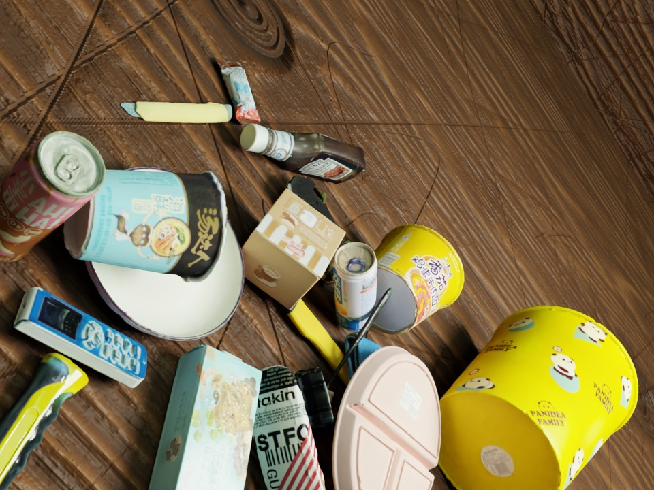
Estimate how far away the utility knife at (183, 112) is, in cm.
77.6
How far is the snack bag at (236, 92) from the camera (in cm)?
86.1
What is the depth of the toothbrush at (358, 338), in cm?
78.1
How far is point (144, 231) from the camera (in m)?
0.514
